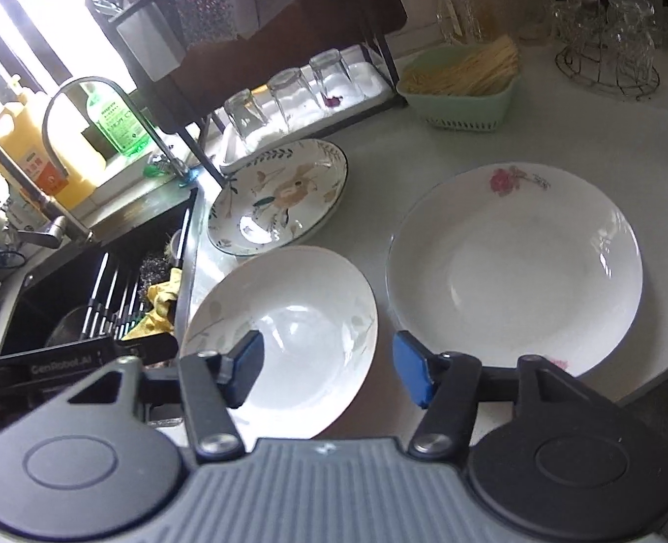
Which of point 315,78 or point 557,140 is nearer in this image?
point 557,140

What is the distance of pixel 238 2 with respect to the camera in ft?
1.06

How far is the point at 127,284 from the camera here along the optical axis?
0.61m

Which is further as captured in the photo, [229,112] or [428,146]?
[229,112]

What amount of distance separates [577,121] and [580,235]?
183mm

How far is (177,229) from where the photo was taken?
56.8cm

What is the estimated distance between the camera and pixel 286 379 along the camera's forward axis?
0.30 metres

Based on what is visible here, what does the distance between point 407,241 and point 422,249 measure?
0.01 m

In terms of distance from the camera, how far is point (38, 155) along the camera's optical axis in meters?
0.53

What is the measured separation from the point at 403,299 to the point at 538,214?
0.14 metres

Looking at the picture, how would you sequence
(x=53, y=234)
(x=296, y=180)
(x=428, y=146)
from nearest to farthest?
(x=428, y=146), (x=296, y=180), (x=53, y=234)

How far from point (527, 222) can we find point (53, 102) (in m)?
0.60

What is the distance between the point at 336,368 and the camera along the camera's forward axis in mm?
278

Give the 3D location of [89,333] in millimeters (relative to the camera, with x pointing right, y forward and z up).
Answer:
(-401, 494, -107)

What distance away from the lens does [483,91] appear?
0.33 m

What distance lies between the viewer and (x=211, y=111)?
0.49 metres

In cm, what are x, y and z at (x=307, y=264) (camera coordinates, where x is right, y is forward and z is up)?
(-2.3, 32.0, 0.6)

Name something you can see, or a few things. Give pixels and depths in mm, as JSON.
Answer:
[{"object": "green basket", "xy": [465, 85], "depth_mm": 341}, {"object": "leaf-patterned plate", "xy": [292, 311], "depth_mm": 337}, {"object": "rose plate", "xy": [514, 267], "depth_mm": 269}]
